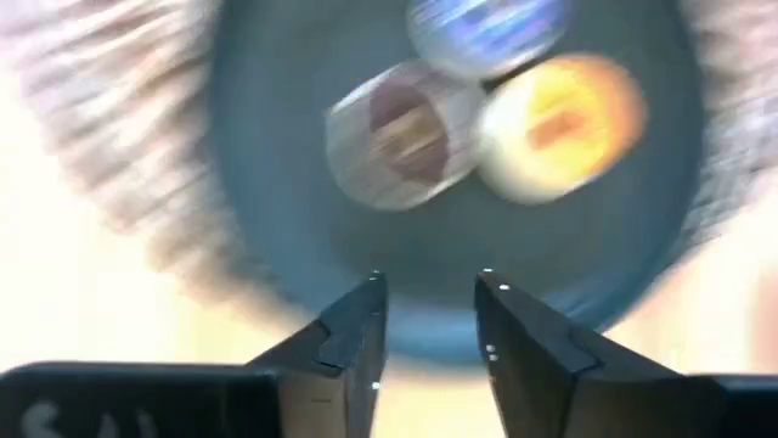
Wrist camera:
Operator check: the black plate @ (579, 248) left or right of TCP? right
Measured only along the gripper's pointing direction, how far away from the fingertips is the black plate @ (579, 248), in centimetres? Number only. 5.1
